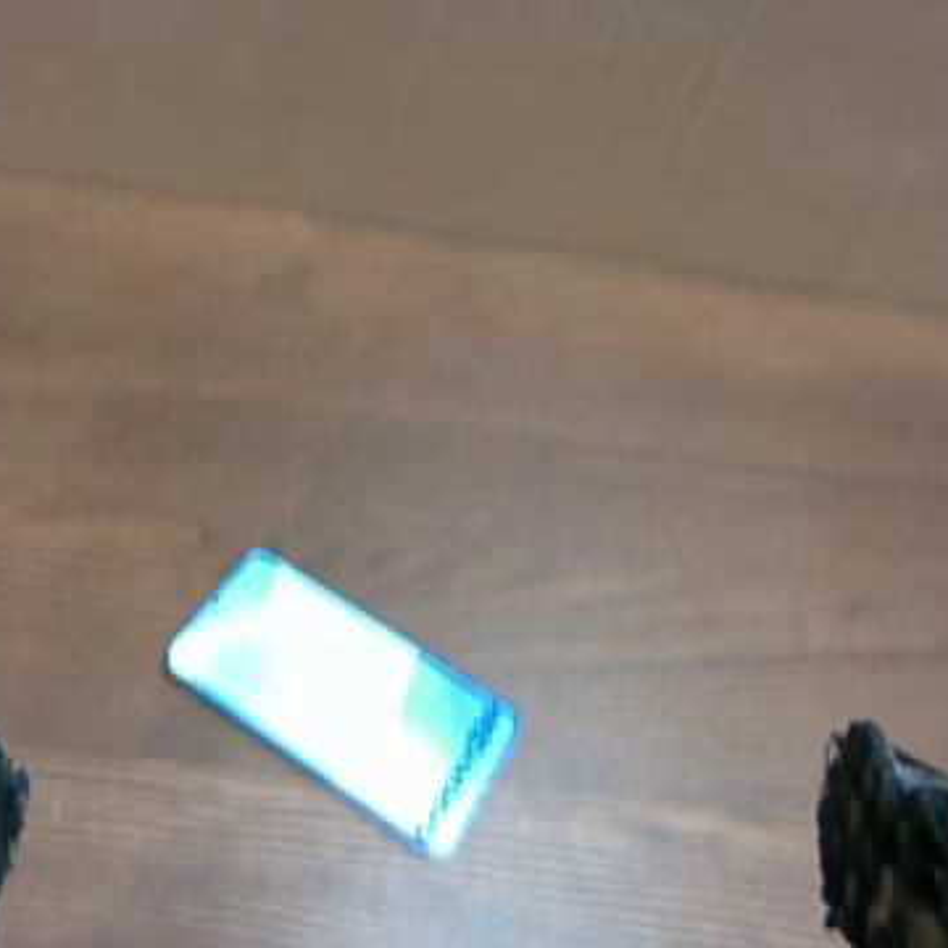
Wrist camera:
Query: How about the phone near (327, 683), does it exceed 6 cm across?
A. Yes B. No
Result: A
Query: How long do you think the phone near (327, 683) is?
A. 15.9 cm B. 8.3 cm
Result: A
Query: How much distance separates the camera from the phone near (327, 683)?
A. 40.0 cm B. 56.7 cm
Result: A
